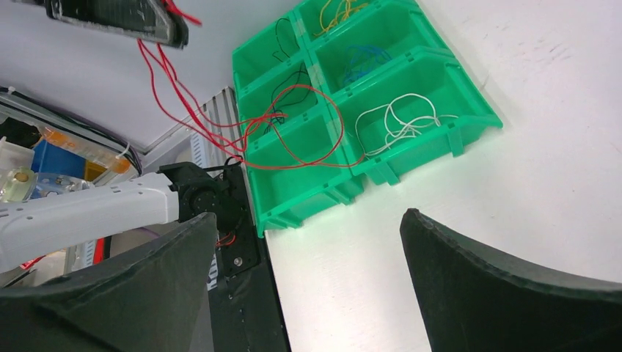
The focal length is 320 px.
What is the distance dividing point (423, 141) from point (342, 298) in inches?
8.96

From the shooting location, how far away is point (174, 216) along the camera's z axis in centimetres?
45.5

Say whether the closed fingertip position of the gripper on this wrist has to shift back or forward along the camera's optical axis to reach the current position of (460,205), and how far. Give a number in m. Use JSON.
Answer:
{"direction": "forward", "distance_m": 0.241}

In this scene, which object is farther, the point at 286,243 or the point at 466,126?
the point at 286,243

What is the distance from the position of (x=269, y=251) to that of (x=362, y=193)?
0.175 metres

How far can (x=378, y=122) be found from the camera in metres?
0.483

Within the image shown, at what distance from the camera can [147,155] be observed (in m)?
0.780

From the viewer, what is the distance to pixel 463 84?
40.1 cm

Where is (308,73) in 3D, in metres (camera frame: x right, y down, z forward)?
(-0.005, -0.161, 0.485)

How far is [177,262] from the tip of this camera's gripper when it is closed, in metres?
0.063

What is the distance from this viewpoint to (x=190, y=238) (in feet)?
0.380

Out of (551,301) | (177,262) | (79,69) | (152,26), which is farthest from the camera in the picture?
(79,69)

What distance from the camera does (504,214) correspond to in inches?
14.32

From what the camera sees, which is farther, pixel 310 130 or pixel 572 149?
pixel 310 130

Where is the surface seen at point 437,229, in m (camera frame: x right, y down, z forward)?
(0.045, 0.018, 0.113)

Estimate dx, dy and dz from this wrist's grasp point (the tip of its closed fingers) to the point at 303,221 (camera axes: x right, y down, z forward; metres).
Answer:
(-0.012, 0.048, 0.344)

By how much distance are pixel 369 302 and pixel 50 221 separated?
392 millimetres

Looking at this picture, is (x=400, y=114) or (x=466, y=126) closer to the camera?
(x=466, y=126)

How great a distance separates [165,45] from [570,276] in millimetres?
241

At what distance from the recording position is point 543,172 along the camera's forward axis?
359 mm

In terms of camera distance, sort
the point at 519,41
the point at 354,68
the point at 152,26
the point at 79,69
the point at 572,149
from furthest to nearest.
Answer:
the point at 79,69, the point at 354,68, the point at 519,41, the point at 572,149, the point at 152,26

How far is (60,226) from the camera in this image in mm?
370

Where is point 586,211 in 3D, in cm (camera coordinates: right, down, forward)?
(28.8, 3.4, 32.9)

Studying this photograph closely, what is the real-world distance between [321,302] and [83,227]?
12.52 inches

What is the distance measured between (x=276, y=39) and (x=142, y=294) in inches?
23.06

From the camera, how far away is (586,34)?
0.389m

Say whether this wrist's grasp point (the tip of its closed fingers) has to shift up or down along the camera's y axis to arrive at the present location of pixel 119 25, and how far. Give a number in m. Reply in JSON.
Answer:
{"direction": "up", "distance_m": 0.122}
